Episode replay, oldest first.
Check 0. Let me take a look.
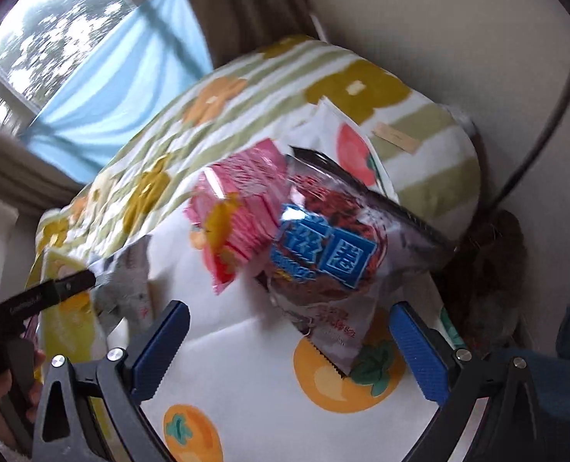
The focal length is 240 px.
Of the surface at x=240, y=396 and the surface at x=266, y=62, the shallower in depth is the surface at x=240, y=396.
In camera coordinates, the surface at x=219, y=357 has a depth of 18.4 centimetres.
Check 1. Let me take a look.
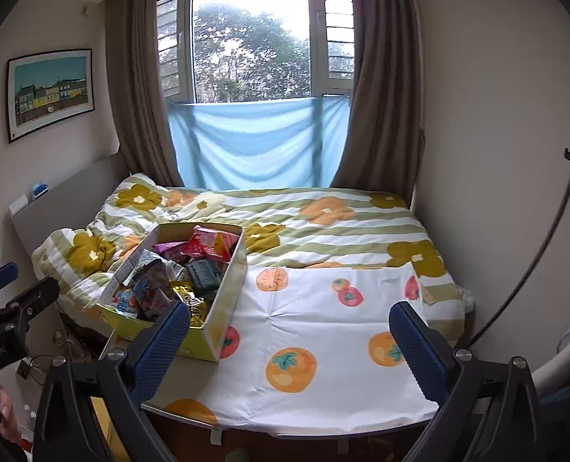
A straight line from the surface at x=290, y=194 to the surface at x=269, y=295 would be 90.8 centimetres long.
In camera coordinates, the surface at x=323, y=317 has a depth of 45.7 centimetres.
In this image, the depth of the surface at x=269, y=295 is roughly 51.4 centimetres.
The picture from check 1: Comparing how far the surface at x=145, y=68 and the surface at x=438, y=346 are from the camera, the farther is the surface at x=145, y=68.
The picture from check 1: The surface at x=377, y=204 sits 122.6 centimetres from the camera.
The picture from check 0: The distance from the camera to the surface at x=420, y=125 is 36.7 centimetres.
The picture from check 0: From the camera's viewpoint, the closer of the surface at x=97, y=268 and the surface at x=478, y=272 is the surface at x=97, y=268.
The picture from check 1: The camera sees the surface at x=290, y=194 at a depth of 134.7 centimetres.
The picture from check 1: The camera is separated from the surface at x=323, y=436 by 25.3 centimetres.
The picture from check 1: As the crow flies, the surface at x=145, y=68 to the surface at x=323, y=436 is 183.0 centimetres.
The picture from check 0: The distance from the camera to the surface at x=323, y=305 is 12.1 centimetres.
